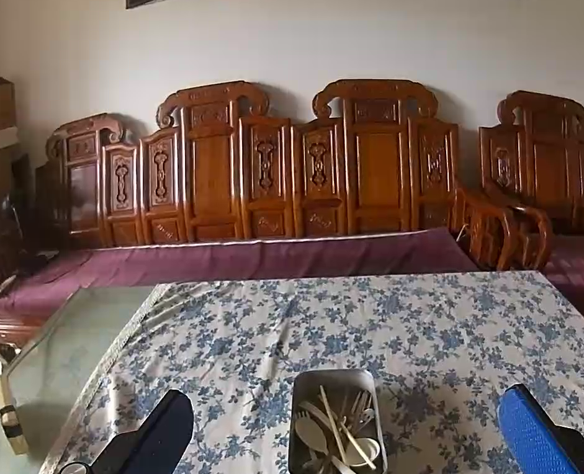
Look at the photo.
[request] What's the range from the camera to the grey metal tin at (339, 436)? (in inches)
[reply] 18.4 inches.
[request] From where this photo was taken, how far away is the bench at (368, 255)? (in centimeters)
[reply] 135.8 centimeters.
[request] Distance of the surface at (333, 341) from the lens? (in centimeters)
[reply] 72.5 centimeters.
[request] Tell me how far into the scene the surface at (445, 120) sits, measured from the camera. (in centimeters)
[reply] 153.1 centimeters.
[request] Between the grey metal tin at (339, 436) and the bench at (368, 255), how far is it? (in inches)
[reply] 37.0 inches.
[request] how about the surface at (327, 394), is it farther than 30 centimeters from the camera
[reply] Yes.
